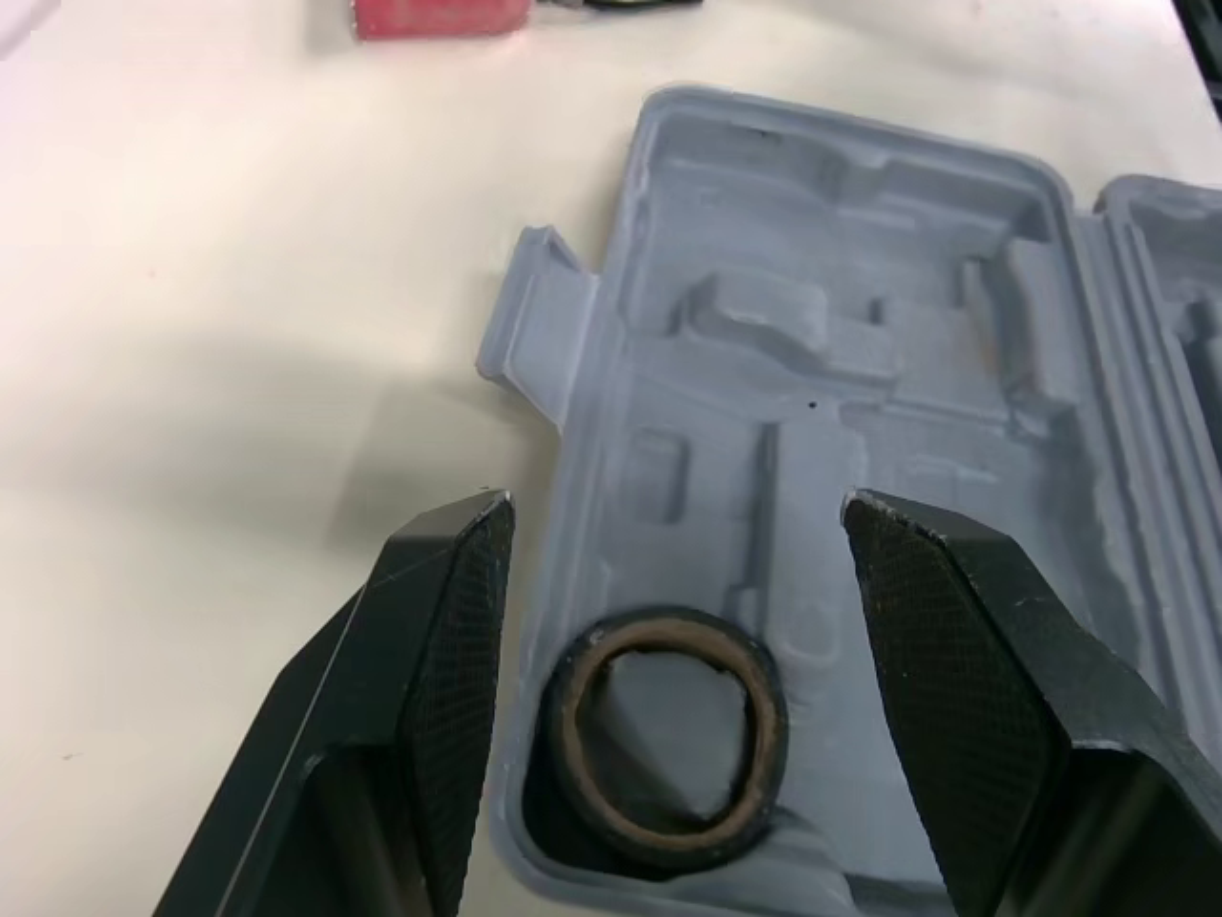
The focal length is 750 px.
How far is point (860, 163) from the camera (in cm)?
20.5
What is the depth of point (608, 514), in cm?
14.7
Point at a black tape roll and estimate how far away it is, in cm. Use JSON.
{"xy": [690, 631], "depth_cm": 13.5}
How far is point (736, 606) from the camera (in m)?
0.141
